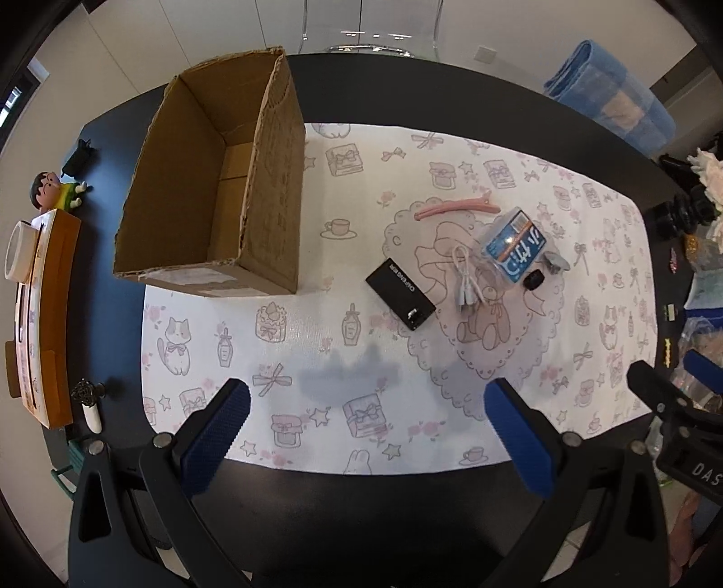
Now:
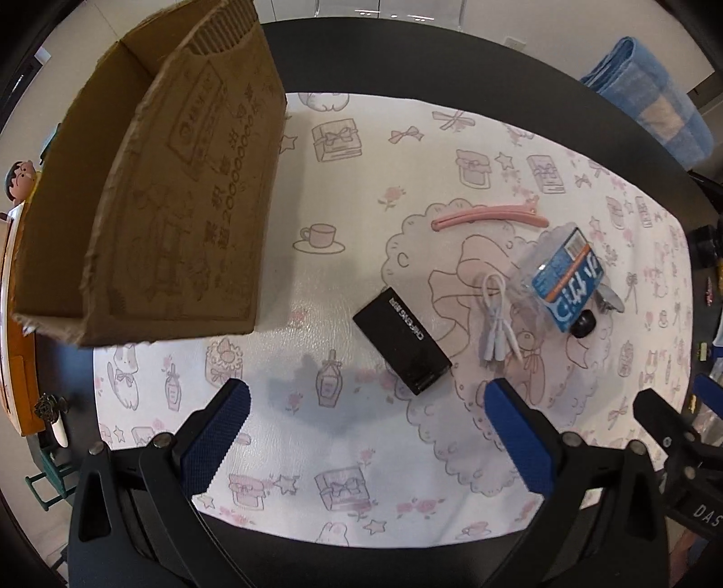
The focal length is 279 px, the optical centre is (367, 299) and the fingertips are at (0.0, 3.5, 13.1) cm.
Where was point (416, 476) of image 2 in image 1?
[420, 400]
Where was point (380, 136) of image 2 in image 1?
[375, 156]
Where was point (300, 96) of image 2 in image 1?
[313, 125]
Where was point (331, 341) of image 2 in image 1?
[351, 297]
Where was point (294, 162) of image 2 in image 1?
[315, 176]
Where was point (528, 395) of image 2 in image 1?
[498, 333]
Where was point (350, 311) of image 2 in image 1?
[363, 276]
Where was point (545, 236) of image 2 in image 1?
[499, 219]
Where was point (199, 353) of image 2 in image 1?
[251, 316]
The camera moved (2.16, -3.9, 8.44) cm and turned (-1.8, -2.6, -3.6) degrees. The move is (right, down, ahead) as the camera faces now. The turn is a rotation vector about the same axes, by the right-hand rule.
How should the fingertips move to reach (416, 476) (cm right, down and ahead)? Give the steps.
Match in image 1: (420, 400)
Lens distortion: too large to triangulate
Depth by eye ~ 18.2 cm
Right of the camera ~ 3.8 cm
Down from the camera ~ 13.7 cm
From the fingertips = (right, down, depth) - fingertips = (3.8, 13.7, 18.2) - (0.0, 3.5, 13.1) = (3.8, 10.2, 5.1) cm
Between the fingers? no
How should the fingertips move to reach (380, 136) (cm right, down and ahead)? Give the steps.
Match in image 1: (375, 156)
Lens distortion: too large to triangulate
Depth by eye ~ 20.2 cm
Right of the camera ~ 1.1 cm
Down from the camera ~ -13.5 cm
From the fingertips = (right, down, depth) - fingertips = (1.1, -13.5, 20.2) - (0.0, 3.5, 13.1) = (1.1, -17.0, 7.1) cm
Between the fingers? no
